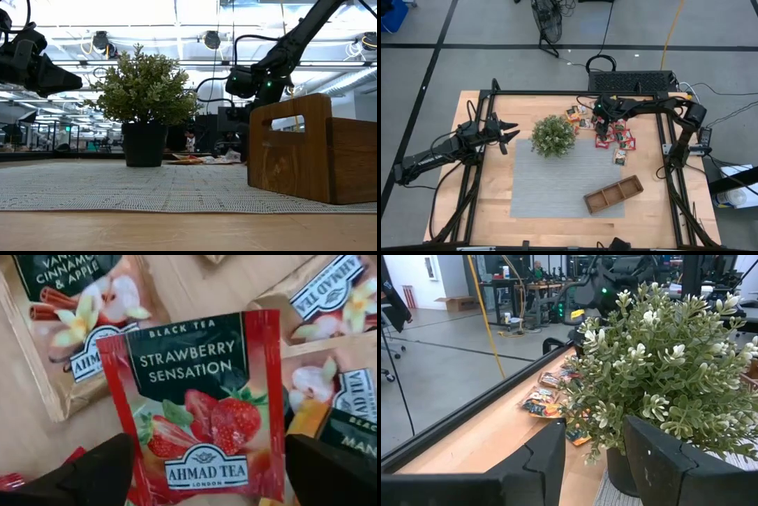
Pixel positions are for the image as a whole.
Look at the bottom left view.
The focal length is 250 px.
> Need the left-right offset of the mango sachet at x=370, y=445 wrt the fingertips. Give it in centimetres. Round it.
7 centimetres right
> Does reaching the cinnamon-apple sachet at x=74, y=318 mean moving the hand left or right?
Left
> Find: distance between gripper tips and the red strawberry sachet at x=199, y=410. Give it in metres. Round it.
0.02 metres
